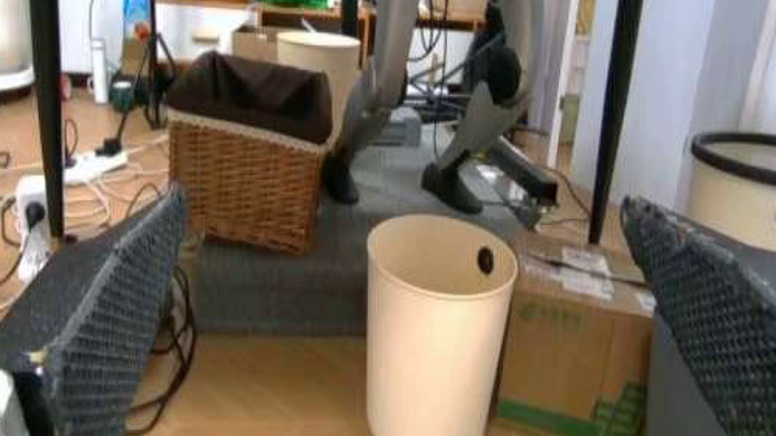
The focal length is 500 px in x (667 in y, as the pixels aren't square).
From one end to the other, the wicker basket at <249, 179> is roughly 29.1 centimeters.
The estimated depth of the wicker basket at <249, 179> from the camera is 99.2 centimeters.
